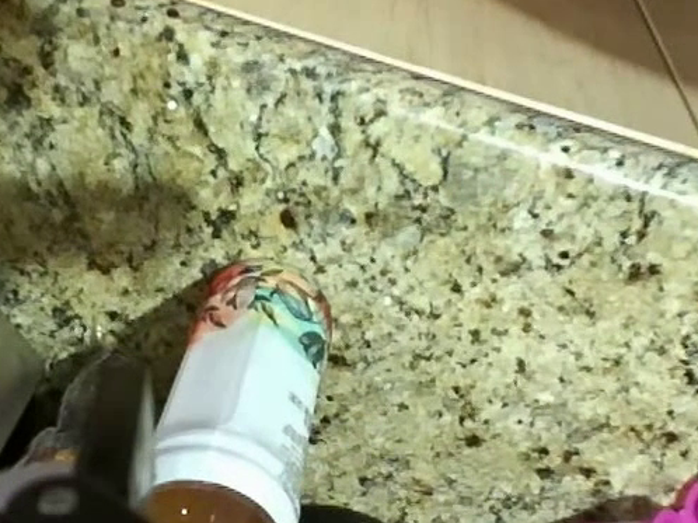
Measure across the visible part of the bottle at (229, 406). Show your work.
Actual size: about 5.7 cm
Opposite edges: (171, 392), (310, 427)
Apparent size = sqrt((310 - 171)^2 + (427 - 392)^2) = 143 px
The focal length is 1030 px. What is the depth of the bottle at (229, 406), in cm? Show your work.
Depth = focal length * actual size / apparent size = 1030 * 5.7 / 143 = 41.1 cm
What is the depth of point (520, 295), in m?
0.48
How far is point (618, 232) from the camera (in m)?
0.45
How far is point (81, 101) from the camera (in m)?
0.46
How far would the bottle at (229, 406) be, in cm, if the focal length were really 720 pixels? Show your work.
Depth = focal length * actual size / apparent size = 720 * 5.7 / 143 = 28.7 cm
